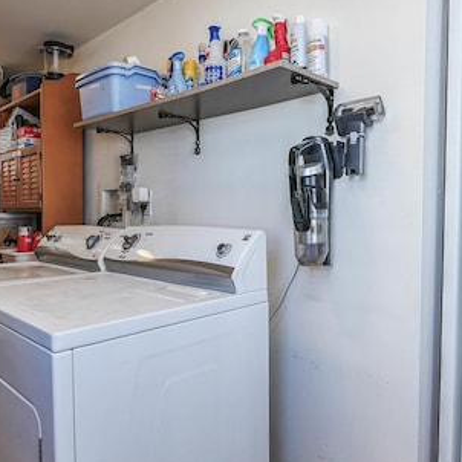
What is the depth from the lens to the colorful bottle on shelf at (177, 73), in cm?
193.8
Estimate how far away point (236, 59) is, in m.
1.633
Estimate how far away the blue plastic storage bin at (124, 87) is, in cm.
202.0
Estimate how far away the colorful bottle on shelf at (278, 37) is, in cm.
153.2
